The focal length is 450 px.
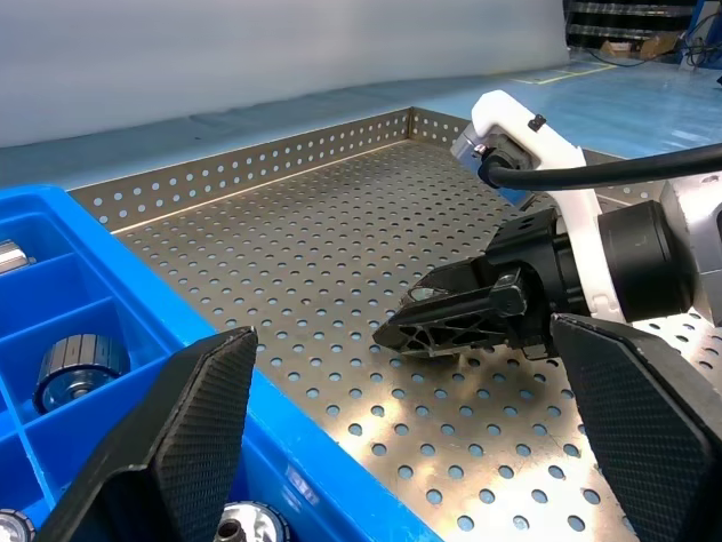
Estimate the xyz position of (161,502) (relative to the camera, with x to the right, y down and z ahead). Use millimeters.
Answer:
(-28, 32, 61)

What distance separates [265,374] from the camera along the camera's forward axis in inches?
8.84

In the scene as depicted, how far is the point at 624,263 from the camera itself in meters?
0.165

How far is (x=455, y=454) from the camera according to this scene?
0.624 ft

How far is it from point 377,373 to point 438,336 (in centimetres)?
3.6

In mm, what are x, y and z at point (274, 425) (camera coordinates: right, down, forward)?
(-24, 43, 125)

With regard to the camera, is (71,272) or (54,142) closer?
(71,272)

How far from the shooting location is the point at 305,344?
9.56 inches

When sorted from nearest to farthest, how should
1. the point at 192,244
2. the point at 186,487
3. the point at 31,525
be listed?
the point at 186,487, the point at 31,525, the point at 192,244

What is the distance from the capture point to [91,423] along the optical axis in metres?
0.155

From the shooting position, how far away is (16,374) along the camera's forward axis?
0.587ft

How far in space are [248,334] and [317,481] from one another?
0.144ft

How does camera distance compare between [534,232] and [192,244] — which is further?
[192,244]

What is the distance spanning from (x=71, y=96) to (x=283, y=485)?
0.523 m

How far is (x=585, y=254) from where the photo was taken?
0.548 ft

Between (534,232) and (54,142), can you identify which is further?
(54,142)

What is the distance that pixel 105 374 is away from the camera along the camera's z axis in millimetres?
171

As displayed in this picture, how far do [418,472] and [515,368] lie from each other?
0.269 ft

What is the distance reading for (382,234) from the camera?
0.349 m

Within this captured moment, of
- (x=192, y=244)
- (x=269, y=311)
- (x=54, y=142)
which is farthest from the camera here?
(x=54, y=142)

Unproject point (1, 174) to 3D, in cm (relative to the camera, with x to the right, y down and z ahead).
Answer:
(-33.0, -8.9, 40.9)

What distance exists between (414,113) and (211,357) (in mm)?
510

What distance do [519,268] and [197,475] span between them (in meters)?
0.151
